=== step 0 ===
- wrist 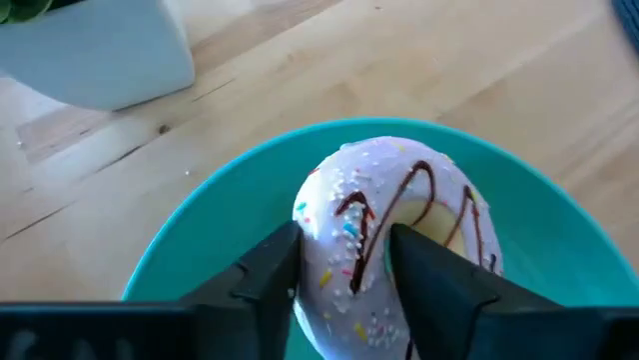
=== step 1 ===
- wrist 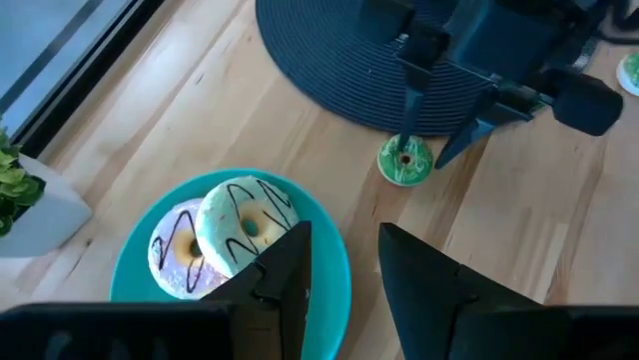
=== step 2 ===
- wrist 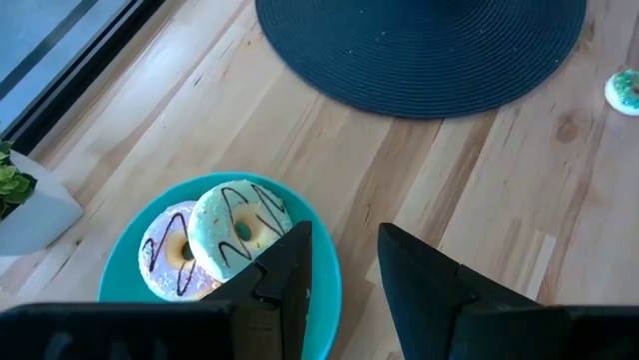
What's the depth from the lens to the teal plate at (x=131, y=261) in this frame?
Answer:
27.3 centimeters.
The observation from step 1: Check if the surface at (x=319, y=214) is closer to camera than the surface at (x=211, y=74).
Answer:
Yes.
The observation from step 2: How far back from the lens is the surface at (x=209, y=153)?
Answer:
32.4 centimeters.
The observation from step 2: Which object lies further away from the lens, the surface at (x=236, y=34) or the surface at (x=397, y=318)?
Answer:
The surface at (x=236, y=34).
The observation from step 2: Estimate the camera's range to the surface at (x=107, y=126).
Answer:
33.9 centimeters.
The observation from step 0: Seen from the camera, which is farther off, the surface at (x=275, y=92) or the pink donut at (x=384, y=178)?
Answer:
The surface at (x=275, y=92).
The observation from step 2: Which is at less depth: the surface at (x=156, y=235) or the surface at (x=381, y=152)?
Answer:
The surface at (x=156, y=235).
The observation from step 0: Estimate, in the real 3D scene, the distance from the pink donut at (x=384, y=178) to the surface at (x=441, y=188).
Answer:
2.0 centimeters.
